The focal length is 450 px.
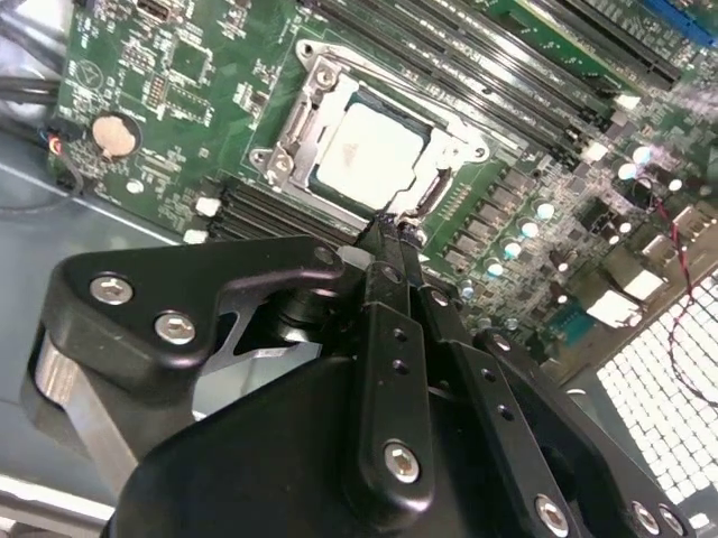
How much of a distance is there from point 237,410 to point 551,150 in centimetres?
19.8

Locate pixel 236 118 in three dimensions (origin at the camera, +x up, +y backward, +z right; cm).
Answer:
(7.1, -21.3, -5.8)

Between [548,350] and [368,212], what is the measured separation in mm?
135

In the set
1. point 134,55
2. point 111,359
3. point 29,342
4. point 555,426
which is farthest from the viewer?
point 134,55

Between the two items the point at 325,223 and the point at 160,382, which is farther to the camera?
the point at 325,223

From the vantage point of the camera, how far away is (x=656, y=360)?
0.213 meters

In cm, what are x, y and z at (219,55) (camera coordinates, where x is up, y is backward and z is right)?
(9.5, -19.8, -6.2)

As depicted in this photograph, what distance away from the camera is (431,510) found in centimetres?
6.4

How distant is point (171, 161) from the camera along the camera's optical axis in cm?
22.5

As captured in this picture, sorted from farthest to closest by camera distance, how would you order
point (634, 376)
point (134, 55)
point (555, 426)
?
point (634, 376) → point (134, 55) → point (555, 426)

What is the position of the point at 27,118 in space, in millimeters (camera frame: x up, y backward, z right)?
(78, -230, -173)

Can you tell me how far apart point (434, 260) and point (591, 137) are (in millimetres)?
98

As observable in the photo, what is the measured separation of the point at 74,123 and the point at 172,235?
7.1 cm

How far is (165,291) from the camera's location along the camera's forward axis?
0.075m

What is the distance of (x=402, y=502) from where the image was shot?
5.7cm

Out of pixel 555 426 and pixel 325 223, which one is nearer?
pixel 555 426

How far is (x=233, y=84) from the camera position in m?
0.205

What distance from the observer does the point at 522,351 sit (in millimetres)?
116

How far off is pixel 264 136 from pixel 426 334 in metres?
0.148

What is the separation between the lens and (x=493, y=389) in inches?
3.45

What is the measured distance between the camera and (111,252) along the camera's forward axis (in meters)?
0.076

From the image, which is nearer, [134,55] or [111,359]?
[111,359]

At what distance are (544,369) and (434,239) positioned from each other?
101 mm
